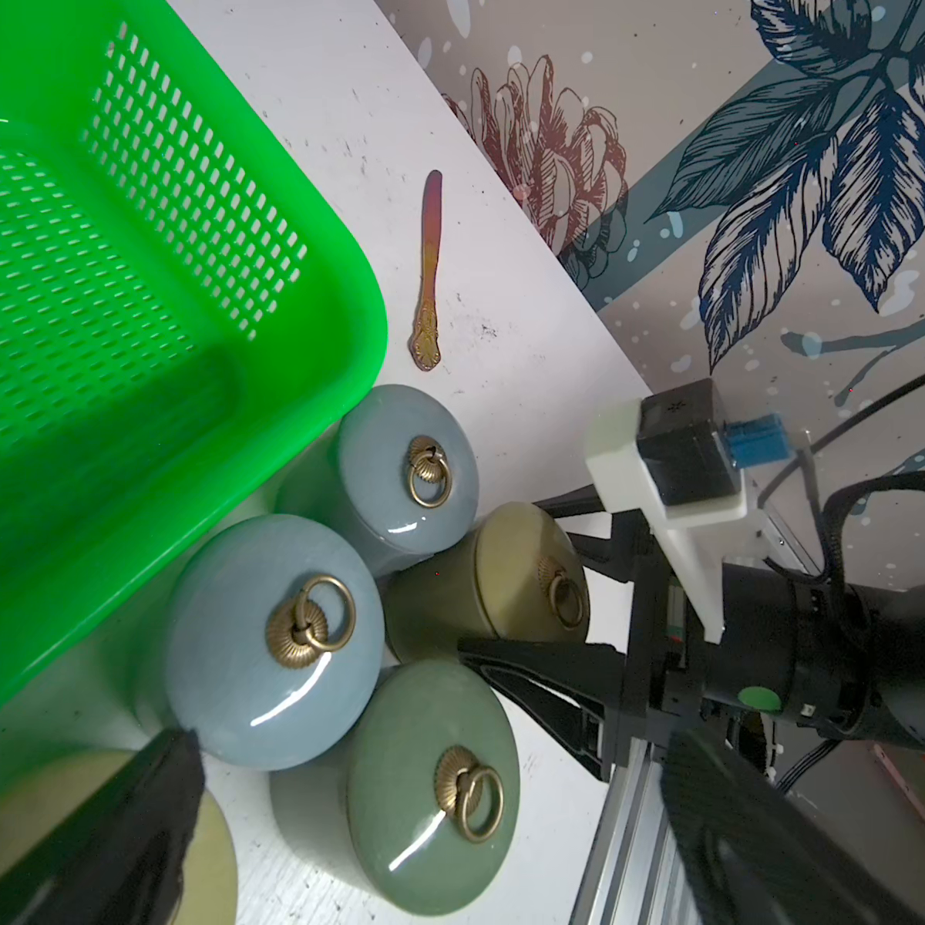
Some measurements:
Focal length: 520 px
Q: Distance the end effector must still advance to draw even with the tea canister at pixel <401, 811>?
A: Still 0.046 meters.
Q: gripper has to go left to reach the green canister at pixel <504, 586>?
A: no
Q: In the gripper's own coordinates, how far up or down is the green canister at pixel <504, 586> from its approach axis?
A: Move 0.073 meters down.
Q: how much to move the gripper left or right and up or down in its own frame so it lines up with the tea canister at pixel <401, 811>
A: It's 0.012 meters to the left and 0.097 meters down in the gripper's frame.
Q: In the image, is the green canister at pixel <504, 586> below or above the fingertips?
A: In the image, the green canister at pixel <504, 586> is above the fingertips.
